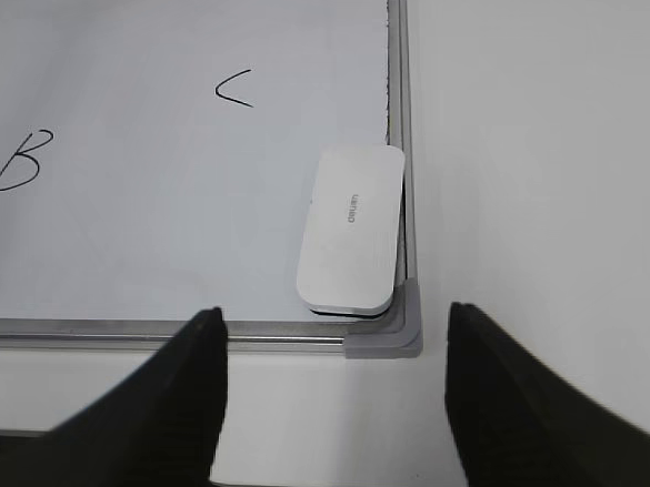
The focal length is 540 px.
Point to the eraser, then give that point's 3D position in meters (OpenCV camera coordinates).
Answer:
(350,229), at (0.016, -0.009, 0.344)

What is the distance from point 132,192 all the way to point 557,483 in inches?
15.85

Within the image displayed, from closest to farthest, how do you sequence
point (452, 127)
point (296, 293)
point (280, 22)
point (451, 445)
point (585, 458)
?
1. point (585, 458)
2. point (451, 445)
3. point (296, 293)
4. point (452, 127)
5. point (280, 22)

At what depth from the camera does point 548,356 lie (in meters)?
0.323

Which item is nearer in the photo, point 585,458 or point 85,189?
point 585,458

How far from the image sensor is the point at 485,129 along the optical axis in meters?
0.422

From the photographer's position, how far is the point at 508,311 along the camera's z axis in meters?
0.341

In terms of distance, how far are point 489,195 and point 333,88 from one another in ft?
0.536

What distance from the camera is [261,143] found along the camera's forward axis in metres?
0.435

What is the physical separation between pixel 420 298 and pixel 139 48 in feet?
1.191

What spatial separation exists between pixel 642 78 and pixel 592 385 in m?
0.265

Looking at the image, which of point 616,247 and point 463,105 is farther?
point 463,105

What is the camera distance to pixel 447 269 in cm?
36.1

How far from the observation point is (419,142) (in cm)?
42.2

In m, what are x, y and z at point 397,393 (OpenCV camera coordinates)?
(0.043, 0.088, 0.322)

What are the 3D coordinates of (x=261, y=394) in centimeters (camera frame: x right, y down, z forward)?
(-3.8, 9.0, 33.1)

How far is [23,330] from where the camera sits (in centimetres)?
36.6

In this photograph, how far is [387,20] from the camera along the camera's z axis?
498 mm
